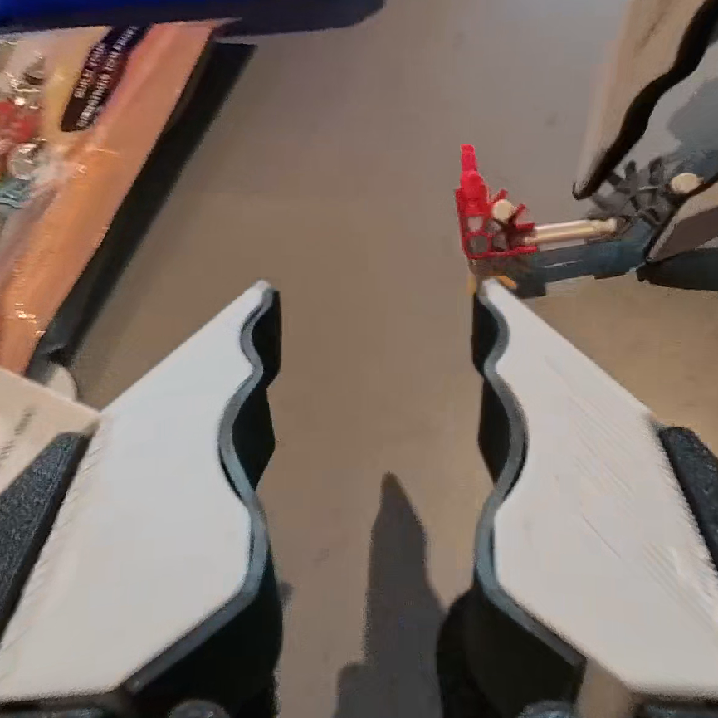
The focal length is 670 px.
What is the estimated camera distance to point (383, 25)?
31.3 cm

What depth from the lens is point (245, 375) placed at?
0.104m

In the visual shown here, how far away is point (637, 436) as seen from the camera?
9.0 cm

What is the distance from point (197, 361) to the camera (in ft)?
0.356

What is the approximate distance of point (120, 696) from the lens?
62 millimetres

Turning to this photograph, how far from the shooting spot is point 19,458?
0.448 feet

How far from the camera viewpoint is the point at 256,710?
203mm

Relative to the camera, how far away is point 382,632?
199 millimetres
